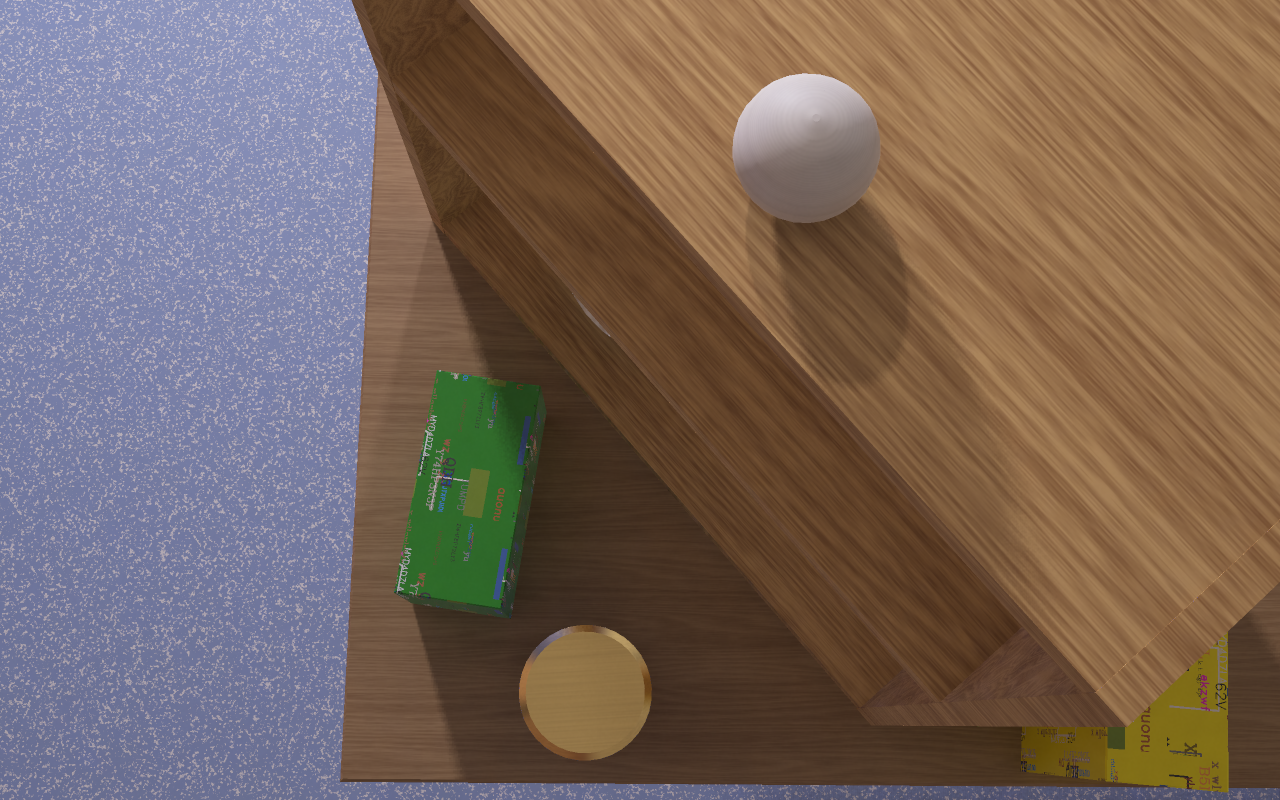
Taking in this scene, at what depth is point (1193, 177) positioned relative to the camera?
0.48m

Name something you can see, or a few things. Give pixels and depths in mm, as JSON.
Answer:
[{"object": "ball", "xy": [806, 148], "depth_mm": 433}, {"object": "can", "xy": [585, 692], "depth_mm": 776}]

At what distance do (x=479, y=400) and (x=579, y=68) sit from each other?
1.266 feet

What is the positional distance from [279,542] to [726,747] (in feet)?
2.60

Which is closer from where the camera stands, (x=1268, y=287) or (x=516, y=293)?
(x=1268, y=287)

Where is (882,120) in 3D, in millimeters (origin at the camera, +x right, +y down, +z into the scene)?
(84, -97, 485)

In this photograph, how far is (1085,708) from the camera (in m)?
0.46

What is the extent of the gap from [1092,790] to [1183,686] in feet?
2.68

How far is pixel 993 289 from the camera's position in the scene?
0.47 meters

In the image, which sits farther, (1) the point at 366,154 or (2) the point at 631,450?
(1) the point at 366,154

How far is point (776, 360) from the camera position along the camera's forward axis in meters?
0.69

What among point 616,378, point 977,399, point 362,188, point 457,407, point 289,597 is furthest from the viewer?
point 362,188

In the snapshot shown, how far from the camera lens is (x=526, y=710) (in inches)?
30.47

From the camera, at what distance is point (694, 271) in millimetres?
702

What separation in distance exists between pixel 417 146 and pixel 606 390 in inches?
8.07

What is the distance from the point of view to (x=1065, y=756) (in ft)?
2.60

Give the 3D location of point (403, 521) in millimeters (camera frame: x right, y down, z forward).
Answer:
(-153, 79, 906)

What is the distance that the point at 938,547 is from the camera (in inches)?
26.49
